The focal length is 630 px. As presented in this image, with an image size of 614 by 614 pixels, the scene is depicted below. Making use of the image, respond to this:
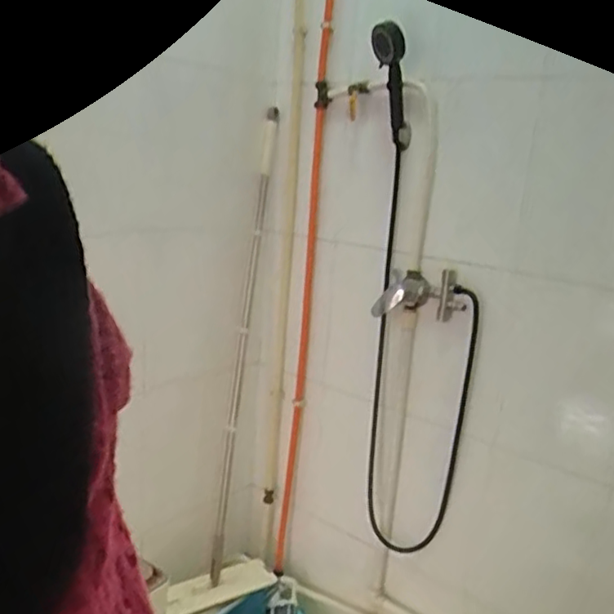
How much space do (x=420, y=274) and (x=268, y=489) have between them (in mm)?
788

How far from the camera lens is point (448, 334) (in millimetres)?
1353

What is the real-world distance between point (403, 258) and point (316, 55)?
0.531m

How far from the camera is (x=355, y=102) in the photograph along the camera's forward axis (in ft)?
4.646

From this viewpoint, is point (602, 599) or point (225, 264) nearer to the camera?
point (602, 599)

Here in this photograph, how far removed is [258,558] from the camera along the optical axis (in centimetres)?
174.4

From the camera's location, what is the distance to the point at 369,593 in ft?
5.176

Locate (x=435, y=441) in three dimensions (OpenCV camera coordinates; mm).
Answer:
(299, 312, 1453)

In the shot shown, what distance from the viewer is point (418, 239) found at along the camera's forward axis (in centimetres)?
138.0

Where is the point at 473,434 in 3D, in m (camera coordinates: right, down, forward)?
(0.379, 0.290, 1.421)

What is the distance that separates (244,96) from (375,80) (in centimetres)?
45.9

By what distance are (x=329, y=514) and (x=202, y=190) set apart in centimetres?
94.4

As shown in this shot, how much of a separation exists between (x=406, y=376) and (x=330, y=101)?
26.20 inches

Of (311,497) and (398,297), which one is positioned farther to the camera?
(311,497)

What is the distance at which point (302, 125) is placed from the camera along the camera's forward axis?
60.38 inches

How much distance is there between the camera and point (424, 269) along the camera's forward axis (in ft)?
4.514

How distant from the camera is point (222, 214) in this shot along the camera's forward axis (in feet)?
5.513

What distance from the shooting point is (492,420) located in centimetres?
138.1

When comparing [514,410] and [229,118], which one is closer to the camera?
[514,410]

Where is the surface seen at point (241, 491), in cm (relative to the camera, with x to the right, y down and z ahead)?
(-19.1, 53.7, 181.6)

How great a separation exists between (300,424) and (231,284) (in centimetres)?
41.6
